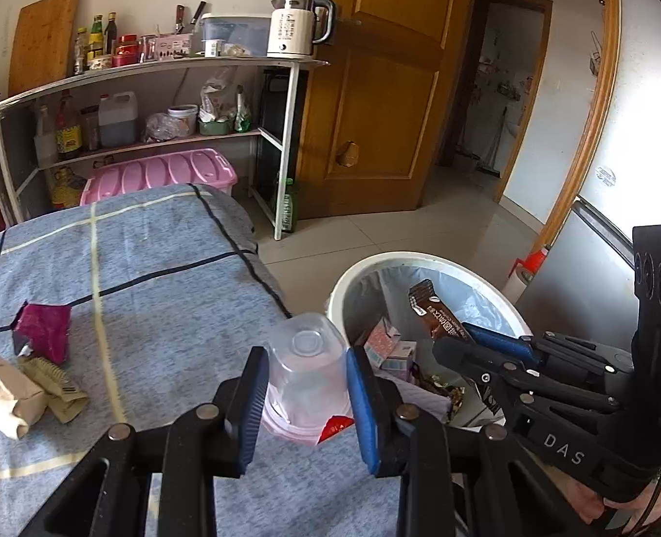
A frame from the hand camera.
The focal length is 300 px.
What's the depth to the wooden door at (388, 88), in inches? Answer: About 43.8 in.
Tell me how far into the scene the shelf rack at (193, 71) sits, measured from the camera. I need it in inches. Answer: Maybe 37.7 in.
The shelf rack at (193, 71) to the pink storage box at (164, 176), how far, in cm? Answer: Around 53.9 cm.
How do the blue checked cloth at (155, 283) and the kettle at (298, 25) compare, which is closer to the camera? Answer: The blue checked cloth is closest.
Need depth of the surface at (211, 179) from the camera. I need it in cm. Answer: It's about 86.3 cm away.
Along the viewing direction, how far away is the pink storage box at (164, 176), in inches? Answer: Depth: 33.0 in.
